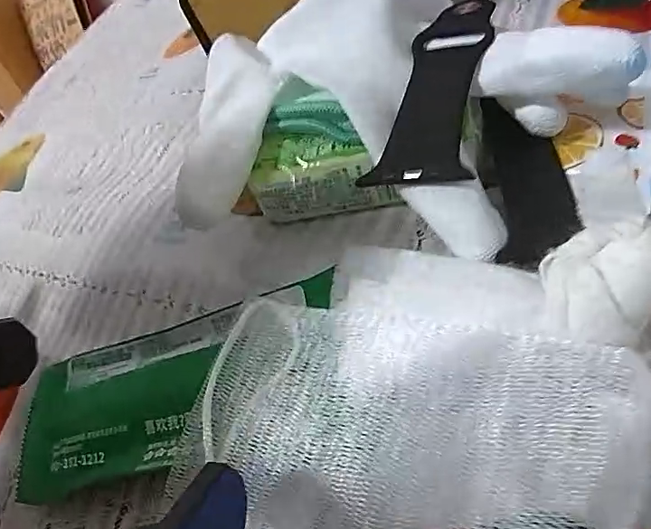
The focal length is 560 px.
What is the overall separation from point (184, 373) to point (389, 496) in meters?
0.07

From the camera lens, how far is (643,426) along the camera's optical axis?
0.335 ft

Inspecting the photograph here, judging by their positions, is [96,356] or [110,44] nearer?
[96,356]

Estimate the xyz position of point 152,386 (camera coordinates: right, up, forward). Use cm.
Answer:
(-5.5, -3.6, 16.4)

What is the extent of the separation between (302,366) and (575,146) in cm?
10.5

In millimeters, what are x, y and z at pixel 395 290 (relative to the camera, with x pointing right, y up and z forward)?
(18, -7, 146)

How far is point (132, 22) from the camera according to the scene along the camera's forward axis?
0.42 metres

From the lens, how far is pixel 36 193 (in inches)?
11.49

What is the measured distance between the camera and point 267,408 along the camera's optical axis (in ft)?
0.47

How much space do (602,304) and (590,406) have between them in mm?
23

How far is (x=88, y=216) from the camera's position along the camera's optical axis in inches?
9.76

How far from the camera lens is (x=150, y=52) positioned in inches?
13.78

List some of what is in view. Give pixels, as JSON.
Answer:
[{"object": "white mesh bag", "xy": [439, 471]}]

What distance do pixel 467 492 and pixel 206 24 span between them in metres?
0.22

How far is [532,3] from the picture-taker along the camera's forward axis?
0.23m

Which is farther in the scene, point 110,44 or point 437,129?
point 110,44

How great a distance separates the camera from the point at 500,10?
0.761ft

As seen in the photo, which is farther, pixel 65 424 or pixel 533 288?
pixel 65 424
